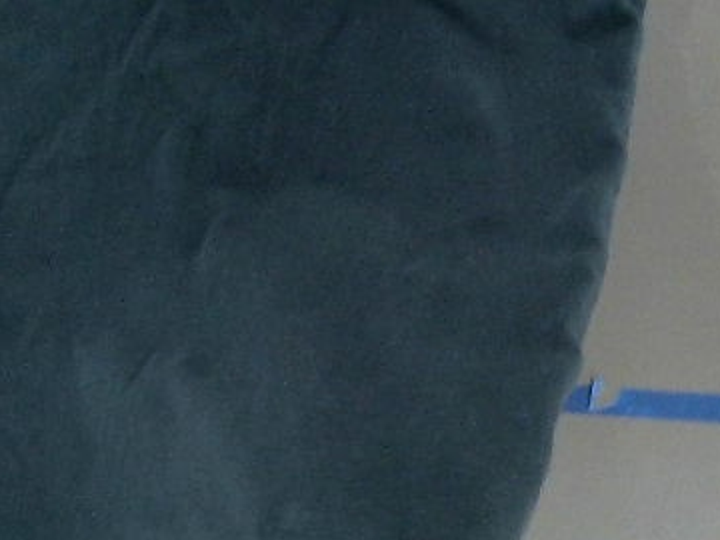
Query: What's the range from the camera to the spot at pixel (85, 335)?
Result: ~12.5in
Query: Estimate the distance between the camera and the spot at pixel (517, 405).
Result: ~11.6in
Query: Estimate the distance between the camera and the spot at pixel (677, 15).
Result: ~12.8in
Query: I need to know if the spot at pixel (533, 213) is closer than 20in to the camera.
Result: yes
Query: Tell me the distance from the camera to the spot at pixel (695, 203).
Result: ~12.7in
